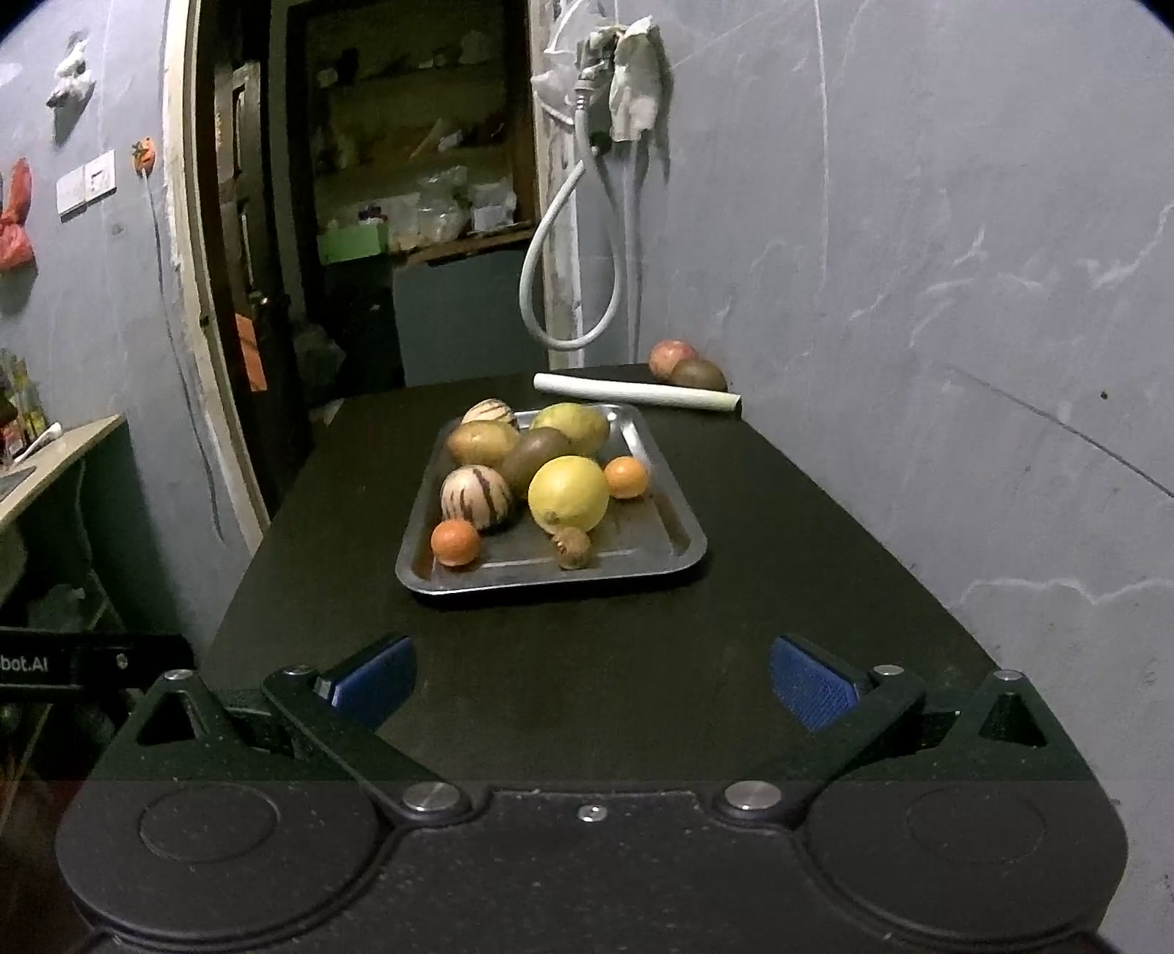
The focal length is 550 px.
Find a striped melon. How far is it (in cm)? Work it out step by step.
Location: (476, 497)
Opposite edges: (441, 485), (510, 507)
Apparent size = √((510 − 441)² + (507 − 485)²) = 72 px
Physical size ≈ 5.2 cm
Distance from the camera = focal length × physical size / apparent size = 550 × 5.2 / 72 = 39.7 cm
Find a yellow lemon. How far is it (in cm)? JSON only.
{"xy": [569, 493], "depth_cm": 36.2}
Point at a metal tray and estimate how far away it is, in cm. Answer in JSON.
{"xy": [660, 554], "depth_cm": 36.9}
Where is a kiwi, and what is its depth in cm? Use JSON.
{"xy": [574, 547], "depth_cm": 34.6}
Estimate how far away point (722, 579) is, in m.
0.345
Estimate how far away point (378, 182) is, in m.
1.756
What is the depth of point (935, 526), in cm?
31.3
